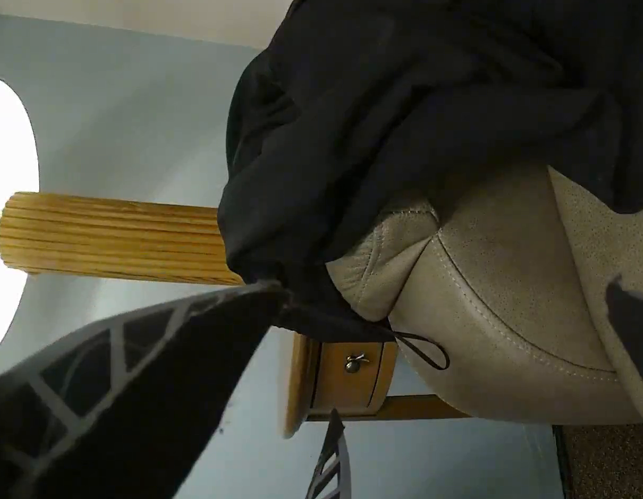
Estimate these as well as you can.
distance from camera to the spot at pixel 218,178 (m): 1.33
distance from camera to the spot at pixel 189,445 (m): 0.10
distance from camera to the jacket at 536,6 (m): 0.25
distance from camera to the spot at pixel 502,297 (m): 0.31
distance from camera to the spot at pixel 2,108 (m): 0.87
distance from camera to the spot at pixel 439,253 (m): 0.32
